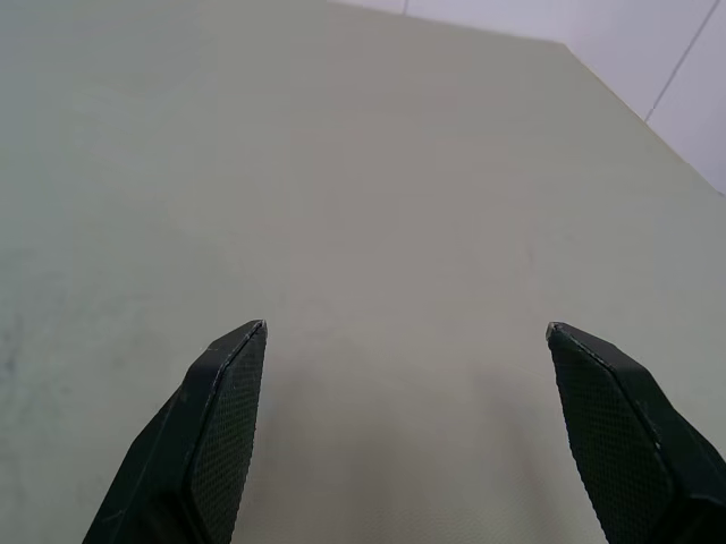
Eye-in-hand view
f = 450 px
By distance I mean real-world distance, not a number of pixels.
Find the distance between the spot at (x=609, y=444) and the spot at (x=590, y=346).

~0.7 inches.

Find the distance between the spot at (x=656, y=440) and the spot at (x=558, y=385).

~1.3 inches.

Find the distance between the spot at (x=151, y=337) and the spot at (x=488, y=510).

~4.4 inches.

Estimate the distance from the camera to the spot at (x=207, y=521).

~2.7 inches.

the spot at (x=151, y=337) or the spot at (x=590, y=346) nearer to camera

The spot at (x=590, y=346).

